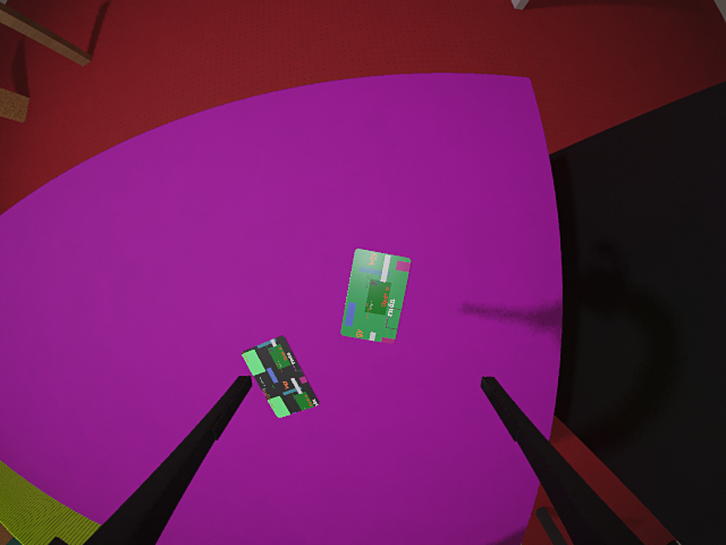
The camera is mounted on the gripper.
Relative to the claw's center line in the wrist camera, how far up or down is the spot at <264, 445> (mm)?
192 down

Along the hand's up/down axis, how far is the spot at <430, 93> from the gripper's pointing line (mm)?
197 up

For the card at pixel <374, 295>, what's the left/right correction for the gripper (mm)?
8 to the right

remaining TCP advance to the spot at <264, 445> (mm)? Digits only.
162

Which way, and how far, should the hand shift sideways to be centered on the card at pixel <280, 377> (mm)?
90 to the left

Which way should the end effector shift to line up with the spot at <264, 445>, left or right?
left

Under 100 mm from my fingertips to the spot at <218, 320>? Yes or no?
no

